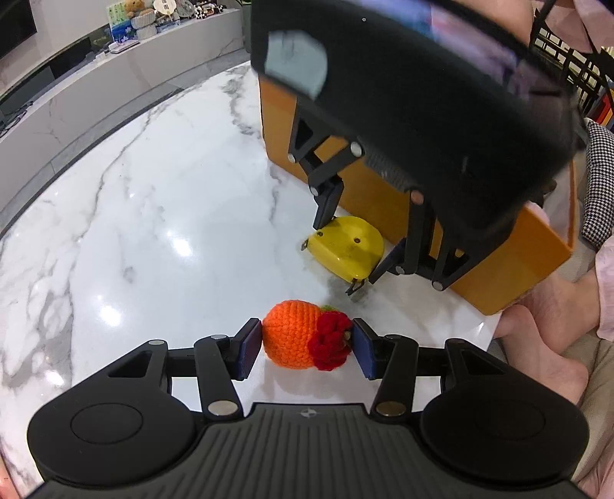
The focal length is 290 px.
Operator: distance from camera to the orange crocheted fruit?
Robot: 13 cm from the camera.
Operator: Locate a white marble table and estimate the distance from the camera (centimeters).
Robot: (153,215), 29 cm
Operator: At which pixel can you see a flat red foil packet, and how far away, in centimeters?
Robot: I don't see any flat red foil packet in this image.
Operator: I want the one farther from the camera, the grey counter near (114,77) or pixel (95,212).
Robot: The grey counter near (114,77), I'd say.
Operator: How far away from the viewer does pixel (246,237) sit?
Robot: 27 cm.
